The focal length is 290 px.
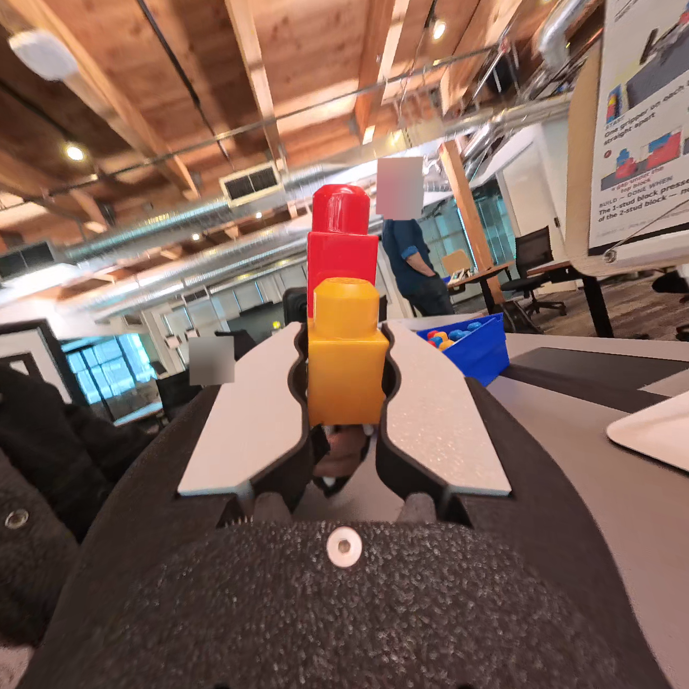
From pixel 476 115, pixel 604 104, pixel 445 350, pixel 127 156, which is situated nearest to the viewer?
pixel 604 104

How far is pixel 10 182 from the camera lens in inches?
105.86

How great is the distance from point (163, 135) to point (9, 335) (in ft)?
11.953

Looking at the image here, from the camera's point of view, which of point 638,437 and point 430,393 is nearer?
point 430,393

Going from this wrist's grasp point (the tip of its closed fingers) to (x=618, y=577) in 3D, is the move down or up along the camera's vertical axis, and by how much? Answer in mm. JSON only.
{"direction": "down", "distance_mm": 49}

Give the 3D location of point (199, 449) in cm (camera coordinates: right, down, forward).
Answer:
(-3.5, 2.5, 7.0)

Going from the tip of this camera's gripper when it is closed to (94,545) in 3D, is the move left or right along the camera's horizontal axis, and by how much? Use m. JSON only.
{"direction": "left", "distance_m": 0.046}

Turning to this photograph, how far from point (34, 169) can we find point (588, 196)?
15.422 ft

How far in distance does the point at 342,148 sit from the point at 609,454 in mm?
4891

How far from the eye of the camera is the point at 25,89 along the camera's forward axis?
2.293 meters

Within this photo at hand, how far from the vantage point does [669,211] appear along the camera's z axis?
0.228m

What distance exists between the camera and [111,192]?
3695mm

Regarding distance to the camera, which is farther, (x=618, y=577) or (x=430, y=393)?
(x=430, y=393)

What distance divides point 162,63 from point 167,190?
1.760 meters

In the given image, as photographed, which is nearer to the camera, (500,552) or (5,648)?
(500,552)

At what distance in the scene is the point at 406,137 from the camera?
3.717 meters

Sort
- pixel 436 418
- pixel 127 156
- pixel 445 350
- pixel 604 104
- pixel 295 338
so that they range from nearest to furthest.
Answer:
pixel 436 418
pixel 295 338
pixel 604 104
pixel 445 350
pixel 127 156

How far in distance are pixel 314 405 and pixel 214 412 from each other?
1.76 inches

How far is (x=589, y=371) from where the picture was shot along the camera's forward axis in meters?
0.420

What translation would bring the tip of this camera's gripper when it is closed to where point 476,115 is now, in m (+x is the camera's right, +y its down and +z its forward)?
(1.738, -3.006, 3.666)

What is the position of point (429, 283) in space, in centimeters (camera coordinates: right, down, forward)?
(67.7, -49.0, 231.7)

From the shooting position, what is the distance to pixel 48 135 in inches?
107.68

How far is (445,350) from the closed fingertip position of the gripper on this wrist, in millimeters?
322

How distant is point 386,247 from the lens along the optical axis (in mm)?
2469

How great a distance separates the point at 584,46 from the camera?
337.2cm

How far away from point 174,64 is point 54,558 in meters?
3.558

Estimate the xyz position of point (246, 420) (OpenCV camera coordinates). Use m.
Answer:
(-0.027, 0.020, 0.078)
